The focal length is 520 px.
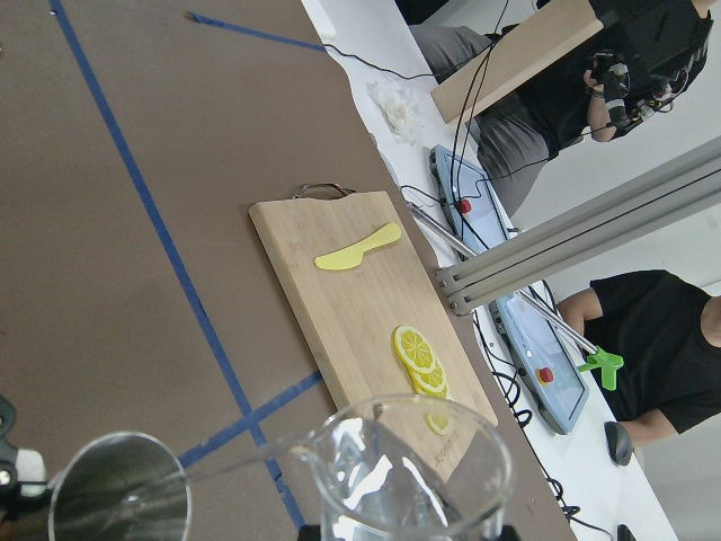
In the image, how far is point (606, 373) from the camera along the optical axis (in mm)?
1196

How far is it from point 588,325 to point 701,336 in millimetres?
300

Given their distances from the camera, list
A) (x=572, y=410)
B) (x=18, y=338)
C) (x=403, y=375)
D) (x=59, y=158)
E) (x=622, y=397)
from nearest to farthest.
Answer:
(x=18, y=338)
(x=59, y=158)
(x=403, y=375)
(x=572, y=410)
(x=622, y=397)

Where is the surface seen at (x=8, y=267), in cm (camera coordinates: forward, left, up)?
(32.4, 22.0, 0.1)

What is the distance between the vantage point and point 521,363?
1.005 metres

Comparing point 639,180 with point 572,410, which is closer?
point 639,180

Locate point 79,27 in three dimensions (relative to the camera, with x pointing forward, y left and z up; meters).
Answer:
(0.443, 0.241, 0.206)

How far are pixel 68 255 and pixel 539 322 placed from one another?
0.979 meters

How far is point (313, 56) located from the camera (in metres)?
0.724

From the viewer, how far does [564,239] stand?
2.004ft

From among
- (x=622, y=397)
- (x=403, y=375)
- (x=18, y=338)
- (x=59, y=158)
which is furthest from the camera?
(x=622, y=397)

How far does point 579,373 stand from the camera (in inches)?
46.39

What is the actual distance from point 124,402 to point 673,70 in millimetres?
1182

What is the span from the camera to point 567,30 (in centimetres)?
113.0

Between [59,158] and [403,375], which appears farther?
[403,375]

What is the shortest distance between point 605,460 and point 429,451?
3.937 feet

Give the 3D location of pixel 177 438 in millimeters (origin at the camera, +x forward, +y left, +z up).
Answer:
(358, 127, -117)

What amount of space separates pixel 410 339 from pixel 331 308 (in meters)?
0.113

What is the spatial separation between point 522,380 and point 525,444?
311 mm

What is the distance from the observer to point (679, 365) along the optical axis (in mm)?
1510

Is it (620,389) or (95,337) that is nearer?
(95,337)

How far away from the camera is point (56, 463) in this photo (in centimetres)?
29.9

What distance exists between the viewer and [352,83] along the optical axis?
1.011m
